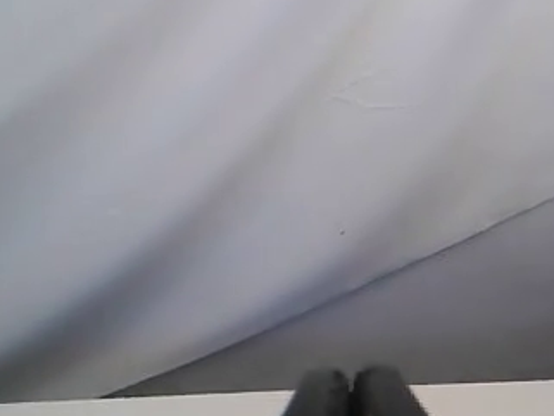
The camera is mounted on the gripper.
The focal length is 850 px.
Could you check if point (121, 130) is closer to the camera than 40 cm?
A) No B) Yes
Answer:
A) No
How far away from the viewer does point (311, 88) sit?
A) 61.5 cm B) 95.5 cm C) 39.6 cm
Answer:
B) 95.5 cm
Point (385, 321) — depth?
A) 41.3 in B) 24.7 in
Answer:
A) 41.3 in
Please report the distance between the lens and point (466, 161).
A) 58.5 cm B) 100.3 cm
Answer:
B) 100.3 cm
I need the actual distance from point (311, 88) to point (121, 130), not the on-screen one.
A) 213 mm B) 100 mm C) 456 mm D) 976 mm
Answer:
A) 213 mm
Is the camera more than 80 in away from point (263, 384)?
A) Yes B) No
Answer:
B) No
